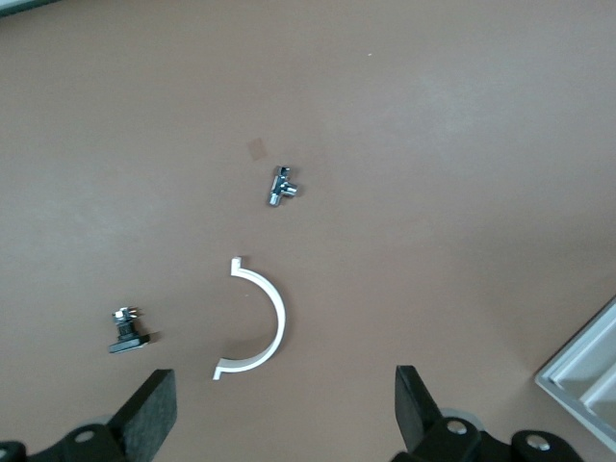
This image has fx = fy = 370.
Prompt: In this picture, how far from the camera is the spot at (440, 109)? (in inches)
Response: Around 21.7 in.

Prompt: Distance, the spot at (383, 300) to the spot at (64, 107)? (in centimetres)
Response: approx 56.9 cm

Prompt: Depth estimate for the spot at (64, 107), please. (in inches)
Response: I'd say 22.0 in.

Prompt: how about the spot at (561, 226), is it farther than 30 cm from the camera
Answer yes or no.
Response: Yes.

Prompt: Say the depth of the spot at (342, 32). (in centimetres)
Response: Looks like 54.2 cm.

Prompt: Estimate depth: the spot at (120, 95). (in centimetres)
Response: Close to 55.5 cm.

